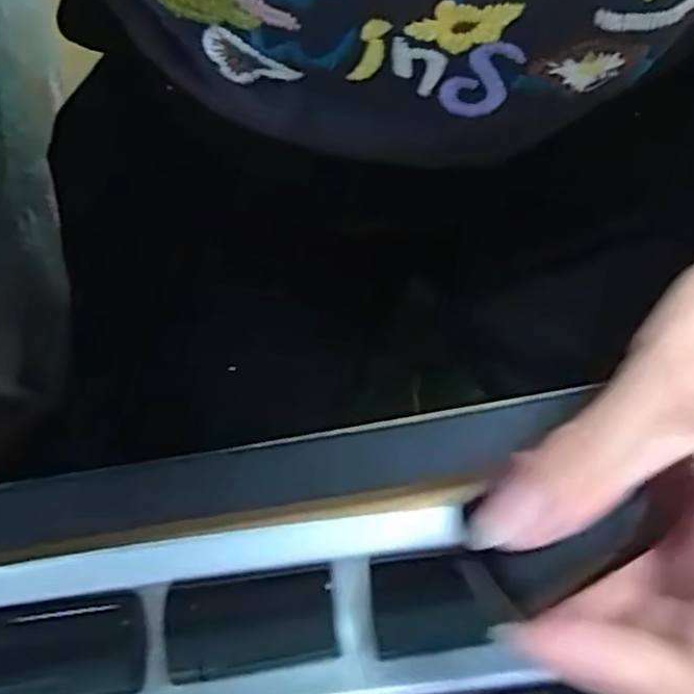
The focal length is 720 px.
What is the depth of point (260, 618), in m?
0.249
